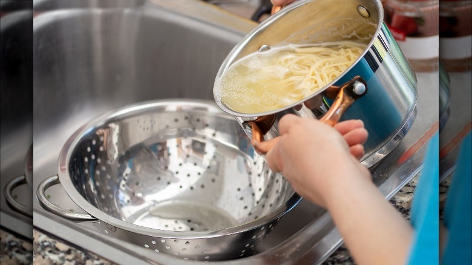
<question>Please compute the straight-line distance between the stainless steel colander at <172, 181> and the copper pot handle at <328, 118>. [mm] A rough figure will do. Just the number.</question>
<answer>370</answer>
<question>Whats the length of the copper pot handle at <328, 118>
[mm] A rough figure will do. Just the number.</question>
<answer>108</answer>
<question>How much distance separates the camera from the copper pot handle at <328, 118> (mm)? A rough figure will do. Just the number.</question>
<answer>731</answer>
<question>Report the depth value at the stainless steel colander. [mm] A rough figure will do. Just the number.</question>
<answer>1061</answer>
